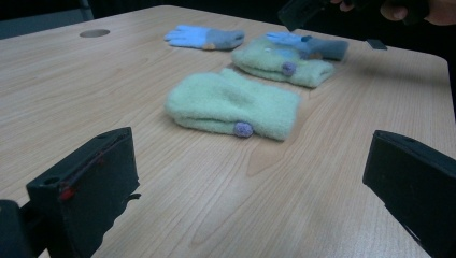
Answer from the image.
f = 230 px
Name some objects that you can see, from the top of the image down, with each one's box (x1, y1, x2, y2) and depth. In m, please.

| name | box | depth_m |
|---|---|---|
| blue and gray glove | [165, 25, 244, 51] | 0.380 |
| blue and gray glove | [267, 32, 348, 60] | 0.341 |
| light green fuzzy sock | [231, 37, 334, 88] | 0.279 |
| light green fuzzy sock | [165, 69, 300, 141] | 0.198 |

